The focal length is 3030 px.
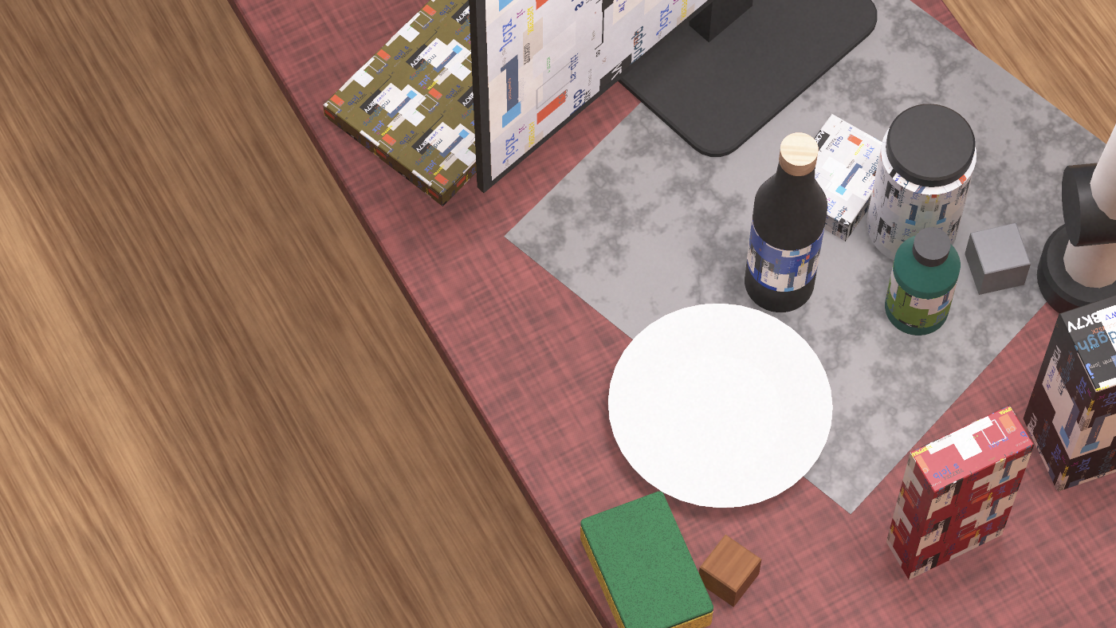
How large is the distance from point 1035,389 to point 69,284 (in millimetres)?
1281

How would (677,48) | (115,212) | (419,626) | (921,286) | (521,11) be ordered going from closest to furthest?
(521,11)
(921,286)
(677,48)
(419,626)
(115,212)

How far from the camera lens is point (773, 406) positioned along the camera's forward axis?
8.329ft

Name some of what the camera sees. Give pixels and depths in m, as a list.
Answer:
- bottle (922,282): 2.495 m
- jar (921,176): 2.468 m

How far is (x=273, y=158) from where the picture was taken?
3.424 metres

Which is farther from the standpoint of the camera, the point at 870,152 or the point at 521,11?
the point at 870,152

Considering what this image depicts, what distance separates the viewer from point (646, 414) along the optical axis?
253.1 cm

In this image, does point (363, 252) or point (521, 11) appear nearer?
point (521, 11)

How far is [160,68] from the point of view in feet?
11.404

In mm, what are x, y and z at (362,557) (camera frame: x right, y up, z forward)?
(-207, -258, 3212)

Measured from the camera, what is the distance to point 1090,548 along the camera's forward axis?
248.8 cm

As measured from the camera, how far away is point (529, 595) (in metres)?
3.193

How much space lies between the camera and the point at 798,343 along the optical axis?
2.546 m

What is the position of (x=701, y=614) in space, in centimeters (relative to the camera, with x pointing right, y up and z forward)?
(11.5, -24.1, 242.5)

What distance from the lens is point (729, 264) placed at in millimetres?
2602

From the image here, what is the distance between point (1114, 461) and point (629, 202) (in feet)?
1.548

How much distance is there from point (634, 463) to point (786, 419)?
137mm

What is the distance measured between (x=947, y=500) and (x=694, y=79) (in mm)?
514
